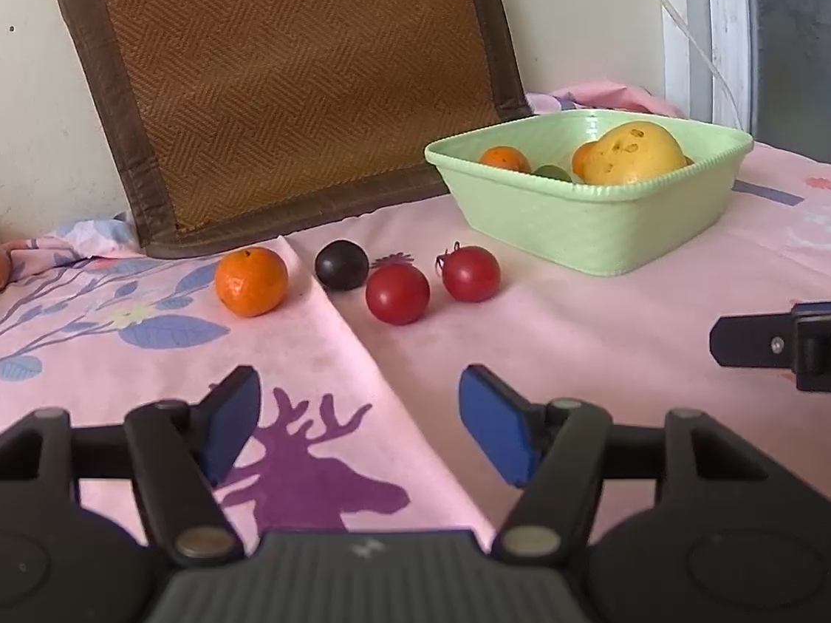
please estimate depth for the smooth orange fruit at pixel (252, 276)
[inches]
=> 11.0 in
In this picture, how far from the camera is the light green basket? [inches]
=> 9.9 in
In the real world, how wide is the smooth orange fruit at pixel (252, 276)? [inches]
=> 1.6 in
